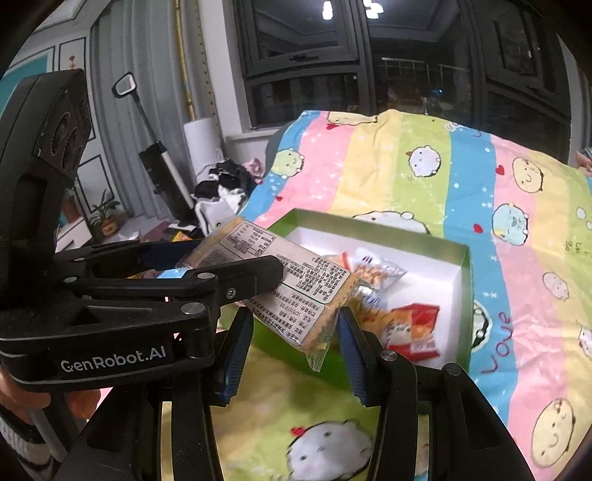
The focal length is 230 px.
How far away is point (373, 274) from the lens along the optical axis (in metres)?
0.255

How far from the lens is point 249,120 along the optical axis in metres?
1.161

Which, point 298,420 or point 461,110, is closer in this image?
point 298,420

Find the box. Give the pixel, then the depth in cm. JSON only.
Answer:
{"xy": [466, 296], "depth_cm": 19.0}

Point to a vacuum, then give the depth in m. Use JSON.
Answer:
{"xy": [158, 155], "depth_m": 1.005}

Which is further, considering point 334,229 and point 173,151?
point 173,151

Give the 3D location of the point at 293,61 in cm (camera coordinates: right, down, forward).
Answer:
(-0.3, -99.0, 86.9)

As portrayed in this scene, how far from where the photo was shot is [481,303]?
0.771 feet

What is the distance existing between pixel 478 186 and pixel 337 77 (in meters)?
0.929

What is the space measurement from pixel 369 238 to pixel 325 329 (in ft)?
0.780

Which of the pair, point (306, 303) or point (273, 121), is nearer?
point (306, 303)

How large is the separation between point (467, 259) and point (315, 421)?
0.253 m

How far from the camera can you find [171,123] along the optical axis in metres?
1.100

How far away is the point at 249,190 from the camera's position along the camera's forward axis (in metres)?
0.572

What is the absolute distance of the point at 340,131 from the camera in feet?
1.628

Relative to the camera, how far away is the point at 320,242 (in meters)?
0.372

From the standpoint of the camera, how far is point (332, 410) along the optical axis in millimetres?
181

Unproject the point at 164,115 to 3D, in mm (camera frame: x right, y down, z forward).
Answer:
(-828, -876, 1084)

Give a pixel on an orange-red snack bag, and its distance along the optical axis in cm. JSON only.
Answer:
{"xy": [410, 325], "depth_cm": 22.0}

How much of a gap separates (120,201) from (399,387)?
2.551 meters
